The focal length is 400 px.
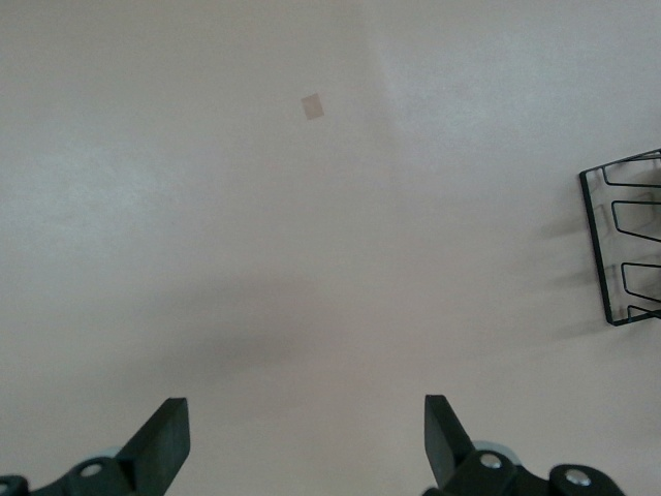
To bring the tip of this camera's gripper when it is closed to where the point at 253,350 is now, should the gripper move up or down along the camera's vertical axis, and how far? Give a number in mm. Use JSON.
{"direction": "down", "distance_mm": 82}

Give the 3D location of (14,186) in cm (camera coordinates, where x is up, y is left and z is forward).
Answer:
(9.3, 44.7, 55.7)

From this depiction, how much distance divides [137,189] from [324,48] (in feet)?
1.04

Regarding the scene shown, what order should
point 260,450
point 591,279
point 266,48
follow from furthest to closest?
point 260,450 → point 591,279 → point 266,48

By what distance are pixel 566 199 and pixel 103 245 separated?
25.58 inches

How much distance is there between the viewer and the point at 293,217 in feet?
1.82

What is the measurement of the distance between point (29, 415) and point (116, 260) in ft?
0.95

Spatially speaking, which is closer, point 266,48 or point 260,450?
point 266,48

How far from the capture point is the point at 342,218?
554 mm

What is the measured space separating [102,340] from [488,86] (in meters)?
0.65

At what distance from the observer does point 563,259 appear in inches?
21.90

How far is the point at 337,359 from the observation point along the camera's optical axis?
588mm

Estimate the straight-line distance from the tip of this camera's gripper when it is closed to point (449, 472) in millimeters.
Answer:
65

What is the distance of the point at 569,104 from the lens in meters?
0.52

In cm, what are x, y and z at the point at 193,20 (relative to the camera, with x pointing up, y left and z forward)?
(30.3, 18.2, 51.7)

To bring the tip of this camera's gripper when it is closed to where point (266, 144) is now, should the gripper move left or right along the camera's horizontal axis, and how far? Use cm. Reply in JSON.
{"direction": "left", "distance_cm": 8.0}

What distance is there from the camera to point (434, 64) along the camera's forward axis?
51.9cm

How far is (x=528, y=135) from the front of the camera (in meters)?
0.53

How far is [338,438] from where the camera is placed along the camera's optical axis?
0.61m

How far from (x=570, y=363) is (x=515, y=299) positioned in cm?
13.0

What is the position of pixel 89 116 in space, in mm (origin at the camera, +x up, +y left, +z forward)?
(185, 332, 539)

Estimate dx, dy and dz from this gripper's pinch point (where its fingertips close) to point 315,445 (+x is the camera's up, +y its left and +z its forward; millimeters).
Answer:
(-234, 17, 447)

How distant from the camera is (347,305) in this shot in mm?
574

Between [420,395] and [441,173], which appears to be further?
[420,395]

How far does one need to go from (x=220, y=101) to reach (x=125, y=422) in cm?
49.9

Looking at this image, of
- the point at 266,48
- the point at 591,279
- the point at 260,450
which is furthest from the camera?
the point at 260,450

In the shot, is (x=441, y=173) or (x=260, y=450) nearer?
(x=441, y=173)
